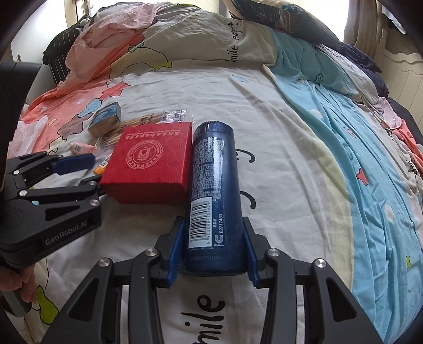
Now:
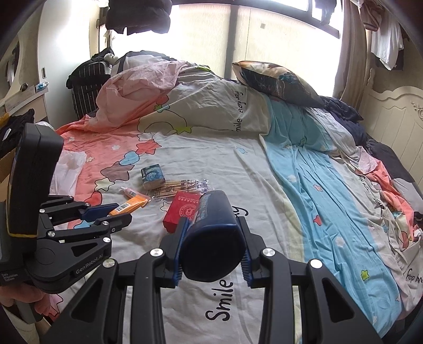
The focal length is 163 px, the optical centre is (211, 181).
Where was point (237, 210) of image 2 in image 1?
[234, 153]
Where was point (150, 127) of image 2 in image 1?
[123, 72]
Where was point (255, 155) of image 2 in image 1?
[260, 84]
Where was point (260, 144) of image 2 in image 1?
[264, 74]
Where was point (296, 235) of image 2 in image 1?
[340, 201]
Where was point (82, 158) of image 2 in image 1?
[41, 122]
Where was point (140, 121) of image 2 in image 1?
[112, 67]
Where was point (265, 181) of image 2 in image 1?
[278, 112]
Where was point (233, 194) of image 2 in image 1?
hidden
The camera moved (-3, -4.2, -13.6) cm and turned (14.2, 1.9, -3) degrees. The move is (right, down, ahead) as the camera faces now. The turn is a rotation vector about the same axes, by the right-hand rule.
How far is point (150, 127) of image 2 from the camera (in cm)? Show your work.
Match in image 1: (123, 72)
Lens distortion: too large to triangulate
Depth by eye: about 53.6 cm
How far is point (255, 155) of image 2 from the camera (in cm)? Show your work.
Match in image 1: (260, 84)
Lens distortion: too large to triangulate
Depth by eye: about 46.0 cm
